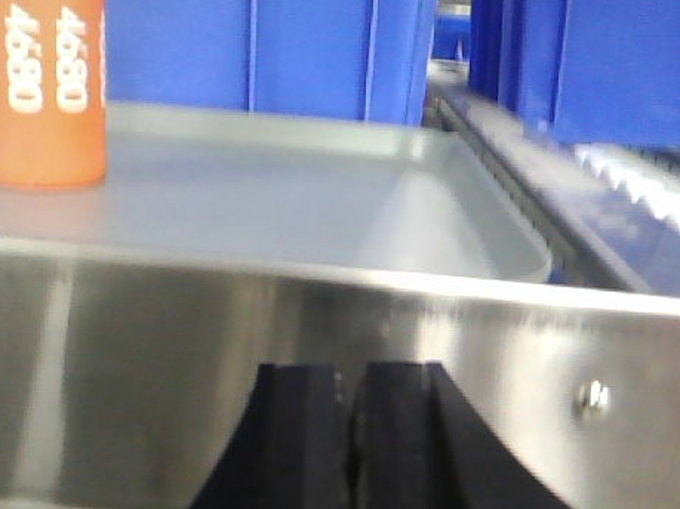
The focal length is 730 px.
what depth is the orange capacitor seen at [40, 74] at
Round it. Along the camera's viewing axis, the orange capacitor seen at [40, 74] is 27 cm out.
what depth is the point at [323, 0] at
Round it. Along the camera's viewing axis, the point at [323, 0] is 40 cm out.
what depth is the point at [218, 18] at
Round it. Along the camera's viewing axis, the point at [218, 18] is 41 cm out.
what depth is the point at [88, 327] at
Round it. Along the camera's viewing axis, the point at [88, 327] is 19 cm out.
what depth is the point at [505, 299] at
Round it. Along the camera's viewing axis, the point at [505, 299] is 18 cm out.
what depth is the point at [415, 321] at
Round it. Along the camera's viewing axis, the point at [415, 321] is 18 cm out.
